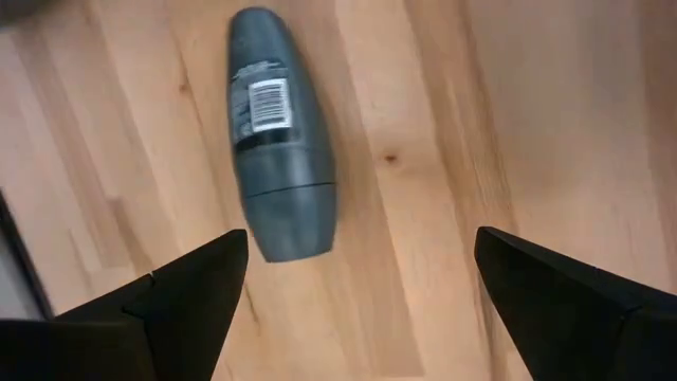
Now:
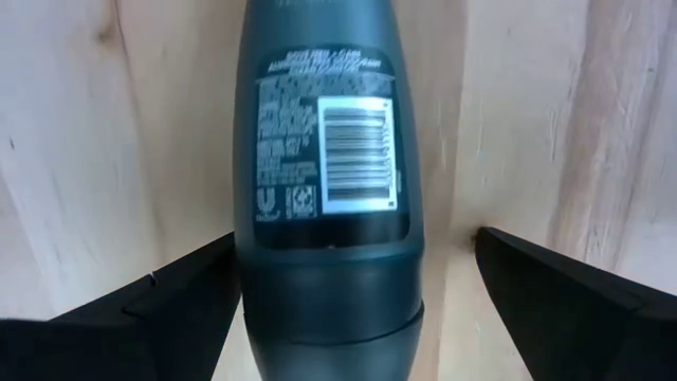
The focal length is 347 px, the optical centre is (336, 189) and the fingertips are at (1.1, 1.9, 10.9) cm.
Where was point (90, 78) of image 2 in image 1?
[178, 109]
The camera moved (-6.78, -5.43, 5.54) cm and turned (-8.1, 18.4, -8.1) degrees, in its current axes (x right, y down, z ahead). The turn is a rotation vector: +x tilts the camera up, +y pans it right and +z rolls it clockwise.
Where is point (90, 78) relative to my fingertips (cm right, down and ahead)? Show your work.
Match in image 1: (178, 109)
Lens distortion: small
Without the rotation = (178, 109) rotated by (8.1, -18.4, 8.1) degrees = (21, -10)
Parallax in y = -10 - 78 = -88 px
Pixels from centre = -10 - 189 = -199 px
Depth = (focal length * move down - pixels from centre * move ahead) / parallax = (347 * (-5.43) - (-199) * 5.54) / (-88) = (-1884.21 - (-1102.46)) / (-88) = -781.75 / (-88) = 8.9 cm
Right of the camera = (x - centre x) * depth / focal length = (90 - 336) * 8.9 / 347 = -6.3 cm
Down from the camera = (y - centre y) * depth / focal length = (78 - 189) * 8.9 / 347 = -2.8 cm
Offset = (right, down, depth) - fingertips = (-6.3, -2.8, 8.9) - (1.1, 1.9, 10.9) = (-7.4, -4.7, -2.0) cm
Between the fingers? no
